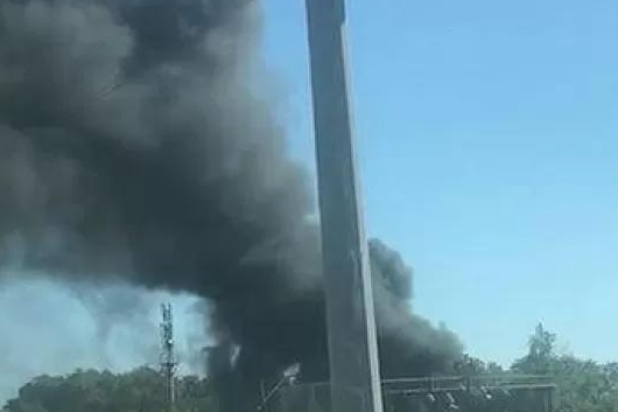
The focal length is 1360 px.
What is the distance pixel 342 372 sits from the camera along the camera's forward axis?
40.3 ft

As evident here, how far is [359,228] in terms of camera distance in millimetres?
12633

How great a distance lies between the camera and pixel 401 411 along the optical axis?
135ft

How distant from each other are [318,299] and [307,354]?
2648 millimetres

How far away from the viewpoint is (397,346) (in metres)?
50.5

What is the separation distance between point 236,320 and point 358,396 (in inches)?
1313

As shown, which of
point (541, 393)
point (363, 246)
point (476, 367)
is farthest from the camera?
point (476, 367)

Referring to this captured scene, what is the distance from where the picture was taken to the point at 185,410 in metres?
51.3

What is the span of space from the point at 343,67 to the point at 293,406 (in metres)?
29.7

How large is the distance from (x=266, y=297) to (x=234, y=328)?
2.65 metres

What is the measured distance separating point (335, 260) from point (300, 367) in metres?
34.3

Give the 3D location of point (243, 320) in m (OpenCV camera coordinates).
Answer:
(-2.19, 3.80, 45.16)

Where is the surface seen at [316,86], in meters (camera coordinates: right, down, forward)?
(0.07, -1.13, 13.01)

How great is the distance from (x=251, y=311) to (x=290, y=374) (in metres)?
3.50

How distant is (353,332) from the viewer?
12341 millimetres

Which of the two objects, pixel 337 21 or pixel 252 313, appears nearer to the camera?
pixel 337 21

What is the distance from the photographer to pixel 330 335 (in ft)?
41.2

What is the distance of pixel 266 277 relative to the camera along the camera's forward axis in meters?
43.1

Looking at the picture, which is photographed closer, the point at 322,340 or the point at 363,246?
the point at 363,246

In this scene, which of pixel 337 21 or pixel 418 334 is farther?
pixel 418 334

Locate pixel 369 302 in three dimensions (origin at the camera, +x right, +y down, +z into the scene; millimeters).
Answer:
(553, 892, 12495)

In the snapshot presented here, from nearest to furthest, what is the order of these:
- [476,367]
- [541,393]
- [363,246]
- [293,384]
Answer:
1. [363,246]
2. [541,393]
3. [293,384]
4. [476,367]

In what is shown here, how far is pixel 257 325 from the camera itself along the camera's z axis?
44.9 meters
